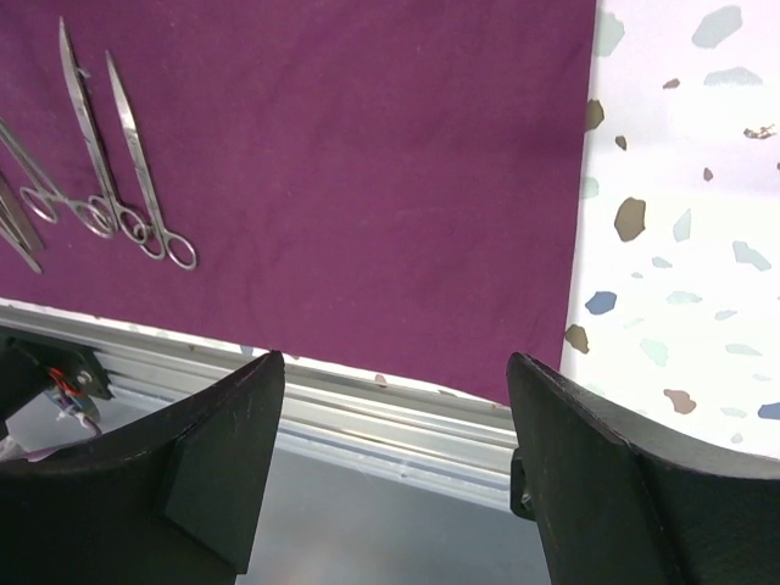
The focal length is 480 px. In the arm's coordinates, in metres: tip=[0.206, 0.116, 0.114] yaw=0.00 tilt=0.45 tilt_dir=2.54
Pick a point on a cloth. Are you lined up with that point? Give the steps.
Cloth: pixel (363, 163)
Going straight down, the gripper lands at: (479, 219)
Error right in the picture ≈ -0.059 m
Error up in the picture ≈ 0.020 m
Picture right, in the arm's axes = (cos(yaw), sin(yaw)) = (cos(0.00), sin(0.00)) = (1.000, 0.000)
Picture up, in the arm's axes = (-sin(yaw), cos(yaw)) = (0.000, 1.000)
Move = error right × picture right + error up × picture up = -0.059 × (1.000, 0.000) + 0.020 × (0.000, 1.000) = (-0.059, 0.020) m
Target = tip + move = (0.206, 0.116) + (-0.059, 0.020) = (0.147, 0.136) m
Length of the move = √((-0.059)² + 0.020²) = 0.062 m
Lined up (within 0.02 m)? 0.062 ≥ 0.02, so no
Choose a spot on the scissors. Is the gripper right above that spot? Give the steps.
Scissors: pixel (166, 237)
Going straight down, the gripper lands at: (479, 219)
Error right in the picture ≈ -0.208 m
Error up in the picture ≈ -0.049 m
Picture right, in the arm's axes = (cos(yaw), sin(yaw)) = (cos(0.00), sin(0.00)) = (1.000, 0.000)
Picture up, in the arm's axes = (-sin(yaw), cos(yaw)) = (0.000, 1.000)
Move = error right × picture right + error up × picture up = -0.208 × (1.000, 0.000) + (-0.049) × (0.000, 1.000) = (-0.208, -0.049) m
Target = tip + move = (0.206, 0.116) + (-0.208, -0.049) = (-0.002, 0.067) m
Length of the move = √((-0.208)² + (-0.049)²) = 0.214 m
Lined up (within 0.02 m)? 0.214 ≥ 0.02, so no
